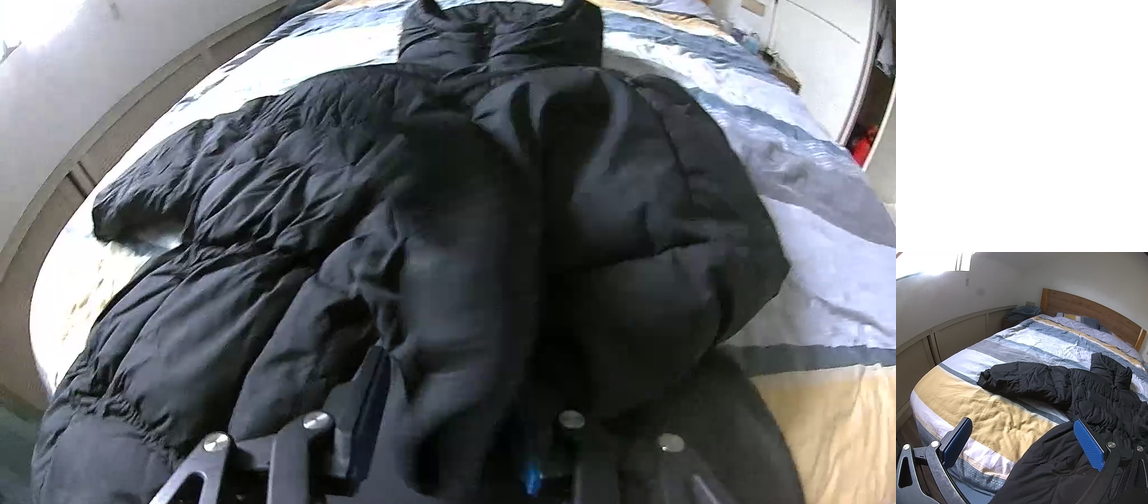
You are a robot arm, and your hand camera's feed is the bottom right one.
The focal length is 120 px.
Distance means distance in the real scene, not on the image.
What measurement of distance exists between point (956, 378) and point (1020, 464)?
1.324 feet

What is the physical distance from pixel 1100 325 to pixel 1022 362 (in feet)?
5.461

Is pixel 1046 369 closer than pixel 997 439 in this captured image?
No

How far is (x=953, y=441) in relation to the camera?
0.222 feet

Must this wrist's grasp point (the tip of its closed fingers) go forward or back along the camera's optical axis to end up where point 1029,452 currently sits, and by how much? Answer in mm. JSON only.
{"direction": "forward", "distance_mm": 117}

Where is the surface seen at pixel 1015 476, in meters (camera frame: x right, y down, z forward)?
(-0.013, 0.205, 0.189)

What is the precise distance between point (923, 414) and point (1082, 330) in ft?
5.523

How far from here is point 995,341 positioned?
2.410ft

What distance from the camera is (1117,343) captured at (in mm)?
1158

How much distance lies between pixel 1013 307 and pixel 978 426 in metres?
2.002

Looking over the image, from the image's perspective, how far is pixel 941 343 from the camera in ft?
3.072

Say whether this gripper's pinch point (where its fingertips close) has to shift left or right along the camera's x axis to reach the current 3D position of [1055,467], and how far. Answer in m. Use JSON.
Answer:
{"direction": "right", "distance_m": 0.074}

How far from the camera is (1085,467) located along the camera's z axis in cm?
19.6

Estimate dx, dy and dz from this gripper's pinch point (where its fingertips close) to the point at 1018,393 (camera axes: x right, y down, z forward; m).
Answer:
(-0.013, 0.007, 0.251)

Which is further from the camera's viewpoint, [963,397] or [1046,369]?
[1046,369]

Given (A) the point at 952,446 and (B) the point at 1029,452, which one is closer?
(A) the point at 952,446

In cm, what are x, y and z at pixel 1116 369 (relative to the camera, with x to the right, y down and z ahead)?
(61.5, -6.6, 59.7)

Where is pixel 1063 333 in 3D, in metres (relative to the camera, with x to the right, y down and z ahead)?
(0.414, -0.453, 1.091)

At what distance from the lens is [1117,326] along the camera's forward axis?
1.264 meters

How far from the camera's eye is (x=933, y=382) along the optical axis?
0.406m

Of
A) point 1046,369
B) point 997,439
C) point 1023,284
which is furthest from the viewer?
point 1023,284

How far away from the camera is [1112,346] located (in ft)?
3.725

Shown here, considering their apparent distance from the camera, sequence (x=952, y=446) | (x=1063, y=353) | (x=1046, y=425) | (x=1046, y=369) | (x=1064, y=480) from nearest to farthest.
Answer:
(x=952, y=446) < (x=1064, y=480) < (x=1046, y=425) < (x=1046, y=369) < (x=1063, y=353)

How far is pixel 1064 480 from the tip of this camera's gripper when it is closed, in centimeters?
20.1

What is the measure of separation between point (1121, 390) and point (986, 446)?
0.649m

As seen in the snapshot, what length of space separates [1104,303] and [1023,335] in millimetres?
1498

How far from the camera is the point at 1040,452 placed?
0.796 ft
